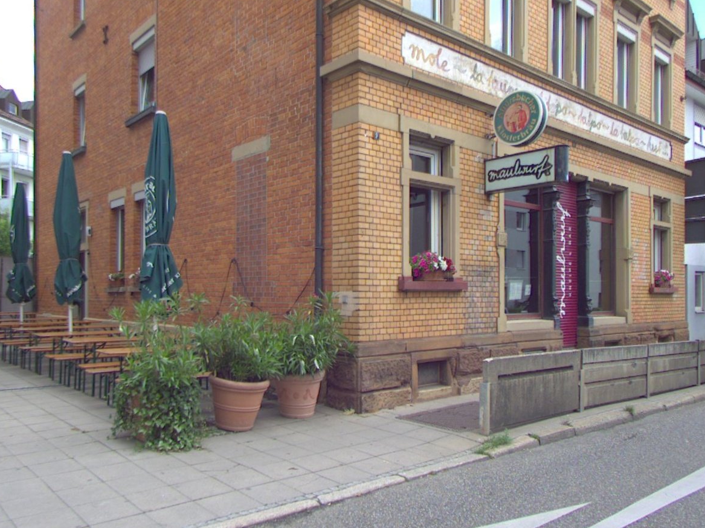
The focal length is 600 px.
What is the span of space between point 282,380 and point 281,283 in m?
2.05

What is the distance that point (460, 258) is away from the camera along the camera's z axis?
909cm

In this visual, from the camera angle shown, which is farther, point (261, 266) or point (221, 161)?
point (221, 161)

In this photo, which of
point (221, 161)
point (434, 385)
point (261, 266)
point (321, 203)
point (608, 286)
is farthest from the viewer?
point (608, 286)

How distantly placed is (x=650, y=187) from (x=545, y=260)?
435 cm

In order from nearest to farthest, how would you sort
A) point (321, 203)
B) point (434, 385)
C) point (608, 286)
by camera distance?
point (321, 203) < point (434, 385) < point (608, 286)

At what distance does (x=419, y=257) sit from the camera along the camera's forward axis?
852 cm

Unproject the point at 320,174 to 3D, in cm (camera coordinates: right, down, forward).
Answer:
(-44, -117, 817)

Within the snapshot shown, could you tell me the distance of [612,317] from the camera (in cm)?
1254

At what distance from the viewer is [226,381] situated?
6.42 metres

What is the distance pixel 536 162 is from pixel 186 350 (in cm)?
577

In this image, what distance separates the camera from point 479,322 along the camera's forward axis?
30.9ft

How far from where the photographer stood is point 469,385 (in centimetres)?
903

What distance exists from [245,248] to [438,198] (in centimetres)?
313

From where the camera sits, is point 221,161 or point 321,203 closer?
point 321,203

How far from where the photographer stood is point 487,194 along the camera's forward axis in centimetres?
964

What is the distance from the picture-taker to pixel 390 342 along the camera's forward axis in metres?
7.94

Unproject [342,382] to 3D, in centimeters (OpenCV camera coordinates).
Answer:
(-14, 148, 775)

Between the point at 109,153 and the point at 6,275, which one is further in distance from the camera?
the point at 109,153

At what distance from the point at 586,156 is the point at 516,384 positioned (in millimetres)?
6539

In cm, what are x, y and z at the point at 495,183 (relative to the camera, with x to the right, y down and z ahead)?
(219, -119, 952)

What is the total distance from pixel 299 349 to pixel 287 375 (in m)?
0.37

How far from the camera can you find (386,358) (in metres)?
7.86
